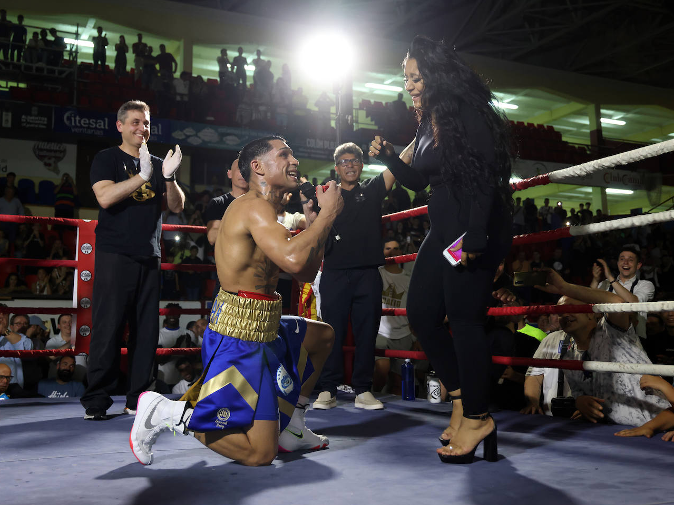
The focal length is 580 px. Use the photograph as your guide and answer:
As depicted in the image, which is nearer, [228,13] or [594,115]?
[228,13]

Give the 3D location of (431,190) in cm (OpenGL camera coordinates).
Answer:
(31, 21, -191)

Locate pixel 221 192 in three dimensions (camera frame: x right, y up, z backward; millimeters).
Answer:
(-2071, 1073, -10331)

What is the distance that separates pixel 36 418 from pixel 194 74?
493 inches

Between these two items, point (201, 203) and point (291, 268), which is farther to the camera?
point (201, 203)

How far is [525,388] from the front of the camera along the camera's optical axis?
2.83 m

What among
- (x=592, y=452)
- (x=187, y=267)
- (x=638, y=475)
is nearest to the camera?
(x=638, y=475)

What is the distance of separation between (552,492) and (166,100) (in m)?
10.5

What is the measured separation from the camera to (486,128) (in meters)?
1.69

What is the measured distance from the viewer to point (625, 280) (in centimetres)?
316

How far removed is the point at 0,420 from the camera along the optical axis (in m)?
2.37

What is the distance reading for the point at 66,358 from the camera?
4.40 meters

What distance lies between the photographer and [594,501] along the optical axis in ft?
4.07

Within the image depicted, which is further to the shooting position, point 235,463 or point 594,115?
point 594,115

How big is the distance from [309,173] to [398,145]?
2632 mm

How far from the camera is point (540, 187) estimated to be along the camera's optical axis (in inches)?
684

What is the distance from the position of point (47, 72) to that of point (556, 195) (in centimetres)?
1485

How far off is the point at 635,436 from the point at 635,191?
59.9ft

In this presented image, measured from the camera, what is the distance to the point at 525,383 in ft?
9.34

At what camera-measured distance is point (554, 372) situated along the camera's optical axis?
2.89 m

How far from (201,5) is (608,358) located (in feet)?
42.7

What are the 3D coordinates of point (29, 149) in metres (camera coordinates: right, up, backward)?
(-5.58, 1.86, -10.53)

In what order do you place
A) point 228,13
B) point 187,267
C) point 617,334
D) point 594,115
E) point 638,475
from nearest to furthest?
point 638,475
point 617,334
point 187,267
point 228,13
point 594,115
